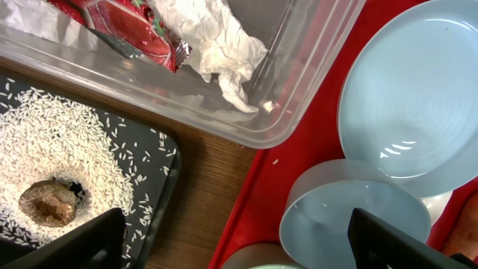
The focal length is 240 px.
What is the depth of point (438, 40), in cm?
22.5
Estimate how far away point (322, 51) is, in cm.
12.2
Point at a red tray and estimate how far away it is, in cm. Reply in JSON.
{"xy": [311, 148], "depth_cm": 24.3}
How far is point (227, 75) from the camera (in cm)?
17.4
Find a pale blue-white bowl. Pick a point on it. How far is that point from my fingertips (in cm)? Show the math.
Where the fingertips would meet: at (237, 221), depth: about 9.5 cm
Pale blue-white bowl: at (361, 190), depth: about 24.8 cm
Forward = object depth - fingertip depth = 24.8 - 9.5 = 15.3 cm
Right of the fingertips: about 12.6 cm
Down from the fingertips: about 2.4 cm
Straight-line distance = sqrt(forward^2 + right^2 + down^2) = sqrt(15.3^2 + 12.6^2 + 2.4^2) = 20.0 cm
